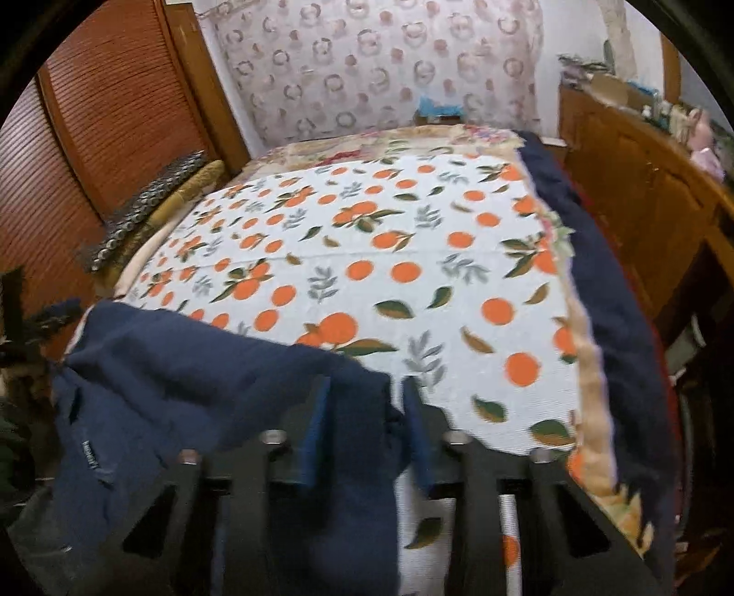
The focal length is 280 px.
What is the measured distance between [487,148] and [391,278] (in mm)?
1070

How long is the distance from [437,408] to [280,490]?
0.190 feet

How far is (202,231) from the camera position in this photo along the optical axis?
1.073 ft

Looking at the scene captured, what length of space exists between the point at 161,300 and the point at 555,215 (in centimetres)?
81.0

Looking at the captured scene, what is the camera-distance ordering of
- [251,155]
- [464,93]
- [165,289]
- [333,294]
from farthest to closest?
[251,155] → [464,93] → [165,289] → [333,294]

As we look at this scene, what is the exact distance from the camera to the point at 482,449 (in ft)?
0.23

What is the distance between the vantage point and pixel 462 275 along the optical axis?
0.592ft

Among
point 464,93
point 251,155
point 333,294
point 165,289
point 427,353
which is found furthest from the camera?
point 251,155

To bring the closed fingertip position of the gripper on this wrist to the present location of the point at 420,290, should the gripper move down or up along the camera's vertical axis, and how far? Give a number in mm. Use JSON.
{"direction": "up", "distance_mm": 51}

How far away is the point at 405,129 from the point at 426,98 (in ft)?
2.37

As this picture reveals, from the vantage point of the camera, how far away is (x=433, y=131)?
1097 millimetres

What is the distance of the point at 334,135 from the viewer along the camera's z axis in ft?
6.08

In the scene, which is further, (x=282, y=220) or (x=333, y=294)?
(x=282, y=220)

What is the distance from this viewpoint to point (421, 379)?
142 mm

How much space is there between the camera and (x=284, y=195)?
31.8 centimetres

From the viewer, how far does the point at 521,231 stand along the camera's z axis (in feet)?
0.64

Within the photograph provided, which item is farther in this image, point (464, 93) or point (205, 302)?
point (464, 93)

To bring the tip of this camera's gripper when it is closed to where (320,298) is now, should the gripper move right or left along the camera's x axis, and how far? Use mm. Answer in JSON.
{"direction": "left", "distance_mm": 31}

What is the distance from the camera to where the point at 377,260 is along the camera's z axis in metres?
0.21

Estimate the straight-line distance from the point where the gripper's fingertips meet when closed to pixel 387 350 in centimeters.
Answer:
3.4

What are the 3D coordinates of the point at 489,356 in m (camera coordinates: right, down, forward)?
(0.067, 0.023, 0.140)

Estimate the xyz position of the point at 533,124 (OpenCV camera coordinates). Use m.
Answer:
(1.208, -1.337, 1.413)

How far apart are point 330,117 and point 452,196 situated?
2.04 metres

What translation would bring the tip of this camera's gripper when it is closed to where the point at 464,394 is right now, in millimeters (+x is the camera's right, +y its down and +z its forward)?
(49, 4, 2)

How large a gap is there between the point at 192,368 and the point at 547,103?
91.39 inches

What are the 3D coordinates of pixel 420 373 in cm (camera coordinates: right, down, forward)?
(3.0, 3.2, 14.4)

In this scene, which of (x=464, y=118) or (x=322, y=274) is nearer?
(x=322, y=274)
